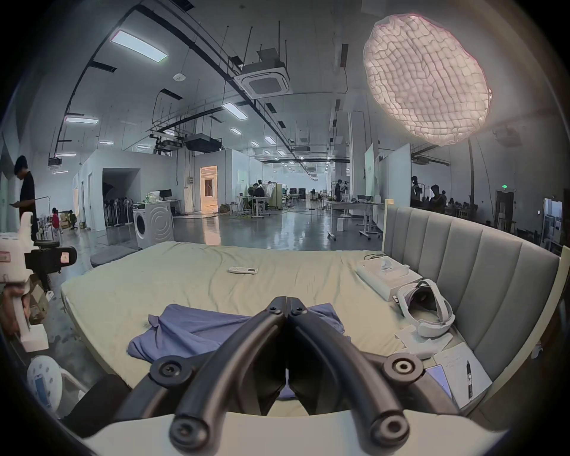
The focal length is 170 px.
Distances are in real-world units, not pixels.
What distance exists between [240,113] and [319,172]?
3950 millimetres

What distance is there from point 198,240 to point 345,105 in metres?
5.403

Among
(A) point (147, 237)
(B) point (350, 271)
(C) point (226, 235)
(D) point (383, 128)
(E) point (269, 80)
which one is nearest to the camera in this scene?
(B) point (350, 271)

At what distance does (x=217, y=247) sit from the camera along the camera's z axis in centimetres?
125.7

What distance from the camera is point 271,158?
7.261 m

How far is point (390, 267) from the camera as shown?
0.647 m

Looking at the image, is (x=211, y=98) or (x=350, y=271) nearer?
(x=350, y=271)

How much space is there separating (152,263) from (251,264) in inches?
27.16

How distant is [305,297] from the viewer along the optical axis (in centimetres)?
63.7

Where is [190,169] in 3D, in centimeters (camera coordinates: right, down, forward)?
(-450.5, -278.6, 699.5)

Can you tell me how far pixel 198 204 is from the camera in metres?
7.360

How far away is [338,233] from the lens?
371.6cm

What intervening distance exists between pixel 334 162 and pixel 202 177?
604.0 centimetres

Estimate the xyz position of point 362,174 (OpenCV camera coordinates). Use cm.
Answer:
(273.8, -190.2, 536.5)

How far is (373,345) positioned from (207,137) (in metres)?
7.824

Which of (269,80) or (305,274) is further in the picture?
(269,80)

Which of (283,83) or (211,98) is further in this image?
(211,98)

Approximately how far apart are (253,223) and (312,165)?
3.757 meters

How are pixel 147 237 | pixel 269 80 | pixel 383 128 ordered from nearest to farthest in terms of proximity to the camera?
1. pixel 147 237
2. pixel 269 80
3. pixel 383 128

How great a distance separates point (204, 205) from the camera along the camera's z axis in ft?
24.317

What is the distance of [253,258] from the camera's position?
104.8cm

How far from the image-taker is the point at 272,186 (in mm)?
6879

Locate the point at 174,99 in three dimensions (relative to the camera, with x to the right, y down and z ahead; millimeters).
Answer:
(-4225, -4894, 4277)
